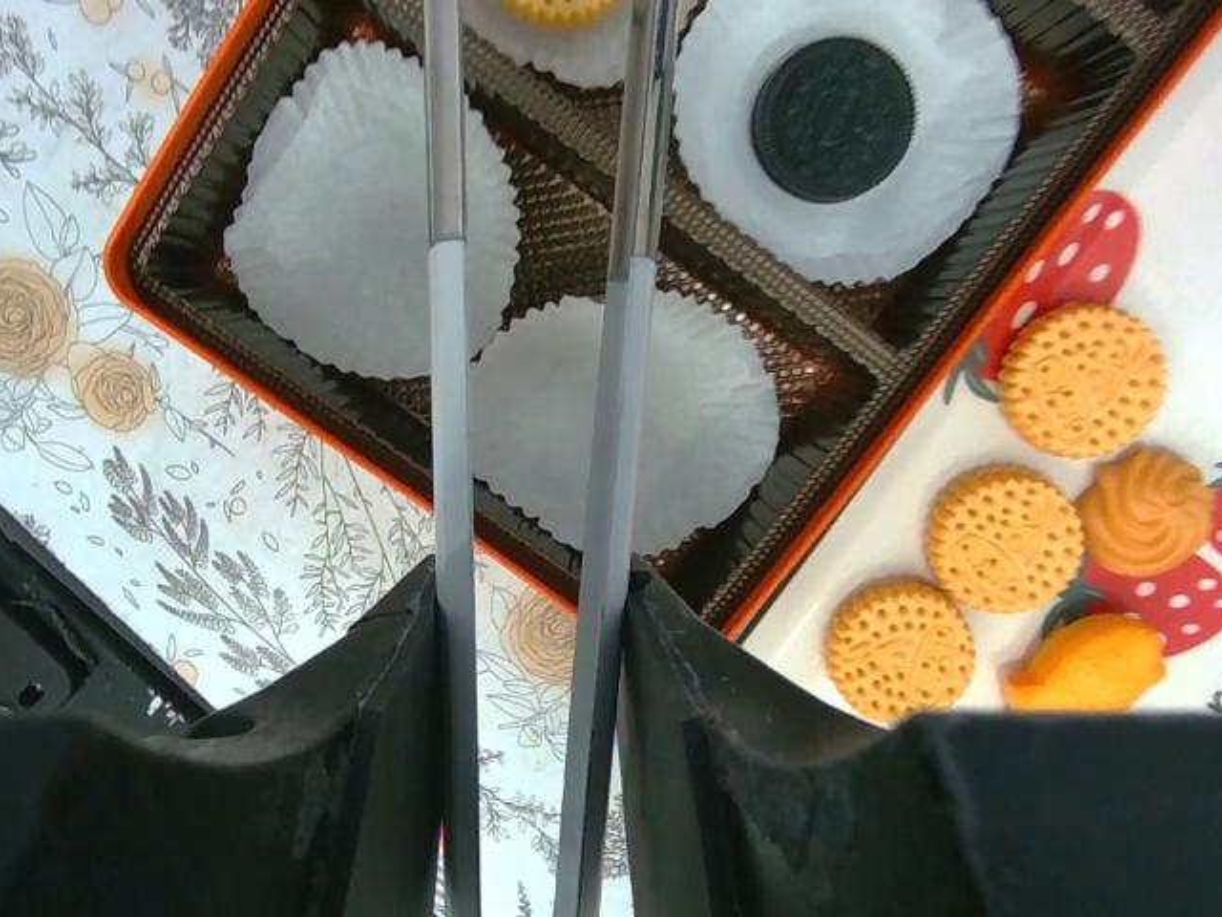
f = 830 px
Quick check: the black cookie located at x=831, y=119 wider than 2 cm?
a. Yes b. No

a

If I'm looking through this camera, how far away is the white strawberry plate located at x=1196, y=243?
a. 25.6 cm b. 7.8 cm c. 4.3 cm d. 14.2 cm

a

